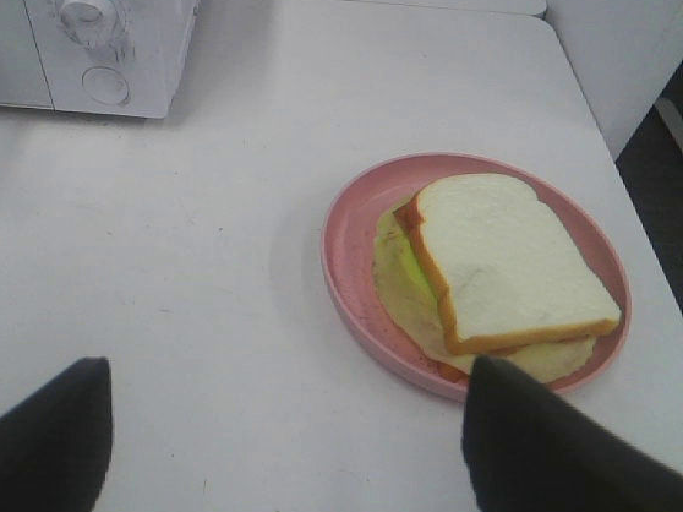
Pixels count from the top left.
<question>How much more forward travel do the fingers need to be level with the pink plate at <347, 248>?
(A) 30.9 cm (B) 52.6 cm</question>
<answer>A</answer>
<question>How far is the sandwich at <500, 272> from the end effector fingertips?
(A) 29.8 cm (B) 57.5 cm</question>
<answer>A</answer>
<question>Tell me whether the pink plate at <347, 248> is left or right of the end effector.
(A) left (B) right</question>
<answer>B</answer>
